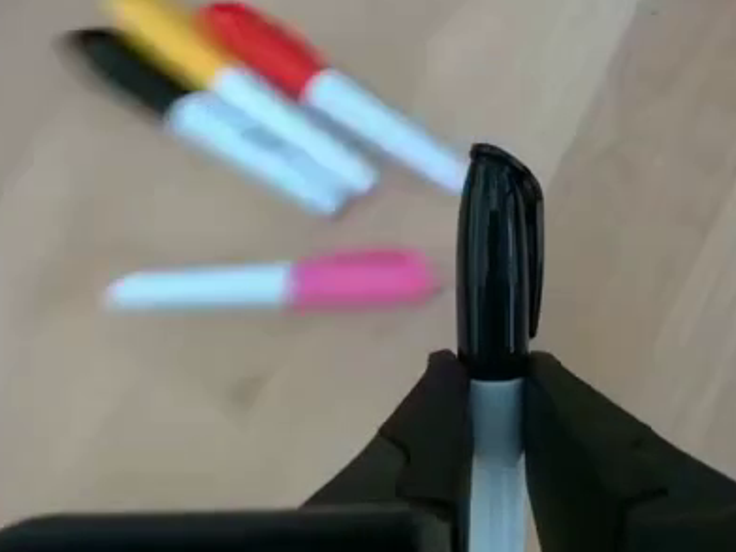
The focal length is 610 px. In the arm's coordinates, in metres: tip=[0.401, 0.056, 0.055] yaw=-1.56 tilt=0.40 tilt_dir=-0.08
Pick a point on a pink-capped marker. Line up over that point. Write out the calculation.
Pink-capped marker: at (285, 279)
Spot straight below the gripper: (461, 352)
Offset right in the image: about -0.048 m
Offset up in the image: about 0.021 m
Image right, in the arm's axes = (cos(yaw), sin(yaw)) = (cos(-1.56), sin(-1.56)) = (0.011, -1.000)
Image up, in the arm's axes = (-sin(yaw), cos(yaw)) = (1.000, 0.011)
Move = offset right * image right + offset up * image up = -0.048 * (0.011, -1.000) + 0.021 * (1.000, 0.011) = (0.020, 0.048) m
Goal = tip + move = (0.401, 0.056) + (0.020, 0.048) = (0.421, 0.104) m
Distance to move = sqrt(0.020^2 + 0.048^2) = 0.052 m
Lined up to begin with (within 0.02 m)? 0.052 >= 0.02, so no
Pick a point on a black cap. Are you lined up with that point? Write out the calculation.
Black cap: at (496, 234)
Spot straight below the gripper: (461, 352)
Offset right in the image: about 0.000 m
Offset up in the image: about 0.025 m
Image right, in the arm's axes = (cos(yaw), sin(yaw)) = (cos(-1.56), sin(-1.56)) = (0.011, -1.000)
Image up, in the arm's axes = (-sin(yaw), cos(yaw)) = (1.000, 0.011)
Move = offset right * image right + offset up * image up = 0.000 * (0.011, -1.000) + 0.025 * (1.000, 0.011) = (0.025, 0.000) m
Goal = tip + move = (0.401, 0.056) + (0.025, 0.000) = (0.426, 0.056) m
Distance to move = sqrt(0.025^2 + 0.000^2) = 0.025 m
Lined up (within 0.02 m)? 0.025 >= 0.02, so no
